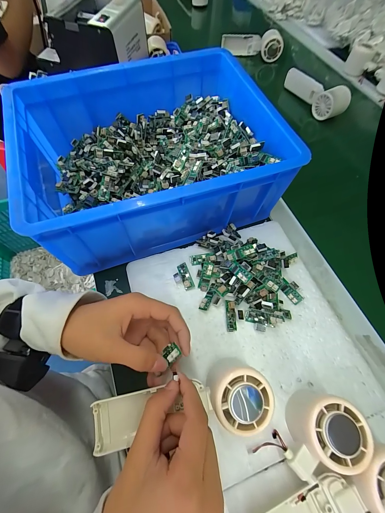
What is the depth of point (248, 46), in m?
0.600
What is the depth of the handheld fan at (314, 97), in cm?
51.1
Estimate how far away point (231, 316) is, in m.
0.281
